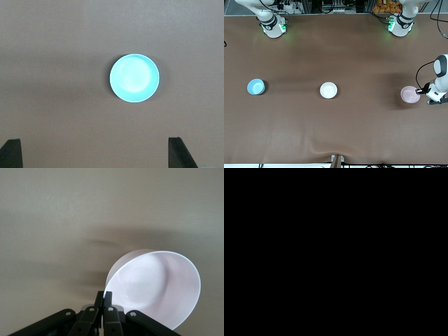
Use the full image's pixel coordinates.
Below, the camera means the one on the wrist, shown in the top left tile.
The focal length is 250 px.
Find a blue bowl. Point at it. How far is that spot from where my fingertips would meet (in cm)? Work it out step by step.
Where the fingertips would meet: pixel (95, 142), depth ≈ 16.4 cm
Blue bowl: pixel (135, 77), depth ≈ 63.2 cm
Ahead = object depth - fingertip depth = 63.2 - 16.4 = 46.8 cm
Right of the fingertips ≈ 7.1 cm
Down from the fingertips ≈ 0.5 cm
Total distance = √(ahead² + right² + down²) = √(46.8² + 7.1² + 0.5²) = 47.3 cm
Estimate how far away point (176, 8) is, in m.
0.624
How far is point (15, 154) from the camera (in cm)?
14.0
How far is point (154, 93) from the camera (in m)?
0.646
